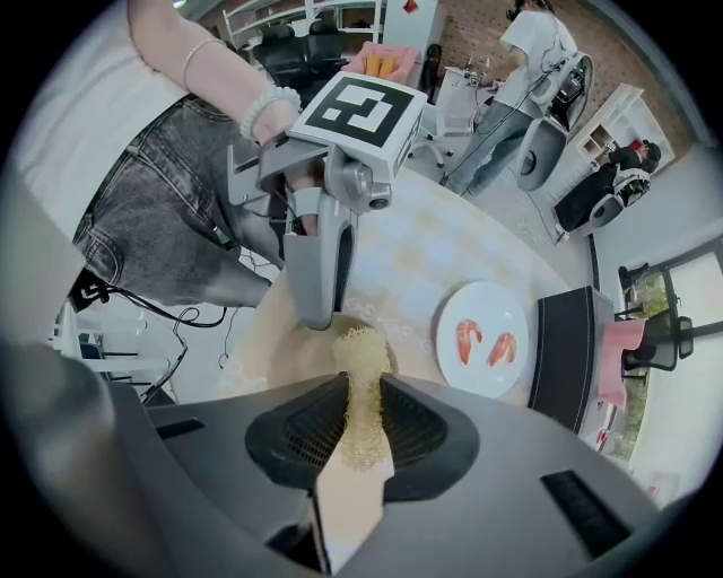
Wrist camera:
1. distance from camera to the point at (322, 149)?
8.5 centimetres
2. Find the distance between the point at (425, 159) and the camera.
126.6 centimetres
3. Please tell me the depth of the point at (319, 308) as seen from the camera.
12.6 centimetres
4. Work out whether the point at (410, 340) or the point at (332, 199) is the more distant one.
the point at (410, 340)
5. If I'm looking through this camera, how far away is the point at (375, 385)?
10.2 centimetres
